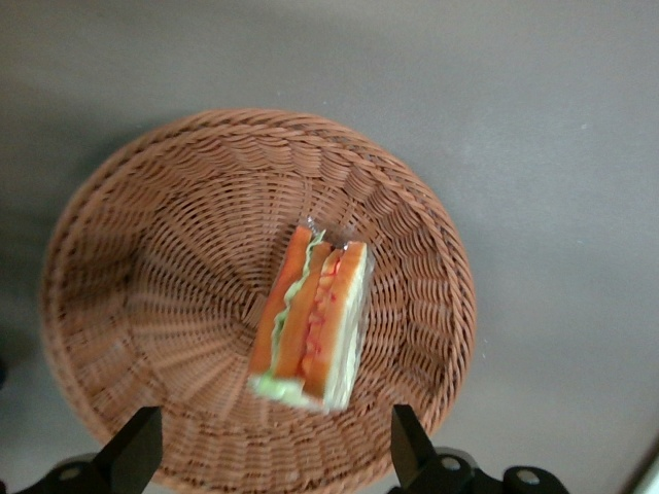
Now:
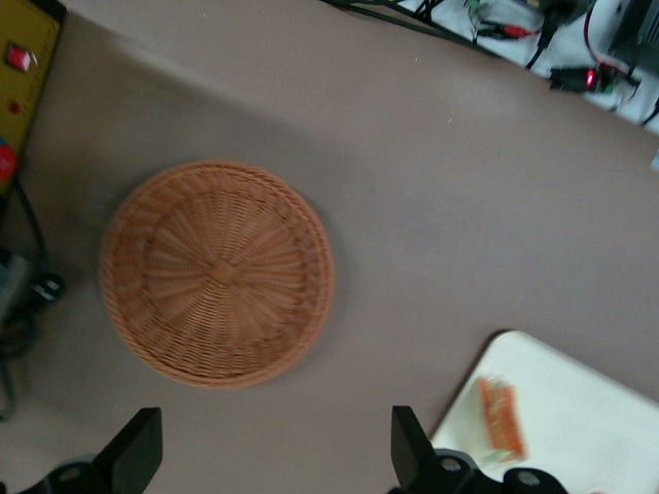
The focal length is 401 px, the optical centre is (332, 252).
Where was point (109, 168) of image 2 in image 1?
[26, 153]
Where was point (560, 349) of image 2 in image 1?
out of view
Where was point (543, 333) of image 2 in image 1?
out of view
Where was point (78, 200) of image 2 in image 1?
out of view
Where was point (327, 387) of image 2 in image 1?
hidden
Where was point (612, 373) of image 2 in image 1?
out of view
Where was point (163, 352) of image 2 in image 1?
[184, 460]
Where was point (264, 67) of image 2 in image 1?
out of view
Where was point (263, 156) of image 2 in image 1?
[306, 93]
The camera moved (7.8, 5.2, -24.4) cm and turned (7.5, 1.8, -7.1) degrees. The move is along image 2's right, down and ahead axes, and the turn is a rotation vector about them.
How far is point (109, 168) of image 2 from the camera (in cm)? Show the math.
In image 1: (26, 153)
Lens distortion: small
With the camera's turn undone = (26, 153) rotated by (-7.5, -1.8, 7.1) degrees = (27, 168)
Disparity in x = 27 - 109 = -82 px
Pixels from centre = 27 - 332 = -305 px
Depth = (focal length * move right - pixels from centre * move ahead) / disparity = (401 * 7.8 - (-305) * (-24.4)) / (-82) = (3127.8 - 7442) / (-82) = -4314.2 / (-82) = 52.6 cm
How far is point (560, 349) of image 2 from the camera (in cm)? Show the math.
In image 1: out of view, so can't triangulate
Estimated depth: about 59.5 cm
